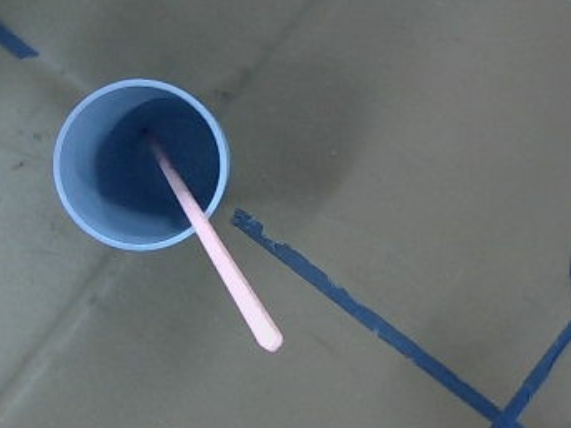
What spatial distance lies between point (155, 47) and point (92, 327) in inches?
6.74

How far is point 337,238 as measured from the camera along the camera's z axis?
46.7cm

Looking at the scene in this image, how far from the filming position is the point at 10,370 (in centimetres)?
48.3

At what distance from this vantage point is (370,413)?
0.475 m

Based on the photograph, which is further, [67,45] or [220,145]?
[67,45]

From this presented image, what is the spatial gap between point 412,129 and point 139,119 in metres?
0.159

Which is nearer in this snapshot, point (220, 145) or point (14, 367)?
point (220, 145)

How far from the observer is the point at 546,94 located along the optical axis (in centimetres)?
45.3

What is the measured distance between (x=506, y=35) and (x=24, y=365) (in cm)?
35.1

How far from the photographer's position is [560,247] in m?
0.461

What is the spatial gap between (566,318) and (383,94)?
0.586 ft

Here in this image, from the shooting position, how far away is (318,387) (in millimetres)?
475

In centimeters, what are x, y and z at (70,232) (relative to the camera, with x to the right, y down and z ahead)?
(-12.7, 1.0, 47.4)

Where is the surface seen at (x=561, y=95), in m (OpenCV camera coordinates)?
(0.168, -0.072, 0.452)

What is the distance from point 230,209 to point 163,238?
9.4cm

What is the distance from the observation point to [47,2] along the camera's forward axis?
463 mm

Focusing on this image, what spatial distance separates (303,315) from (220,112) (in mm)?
132

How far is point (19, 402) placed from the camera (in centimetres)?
48.5

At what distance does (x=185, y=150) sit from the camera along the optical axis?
0.464 meters

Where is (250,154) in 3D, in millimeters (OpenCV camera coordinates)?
(-21, -36, 465)

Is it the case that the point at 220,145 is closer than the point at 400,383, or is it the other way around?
the point at 220,145
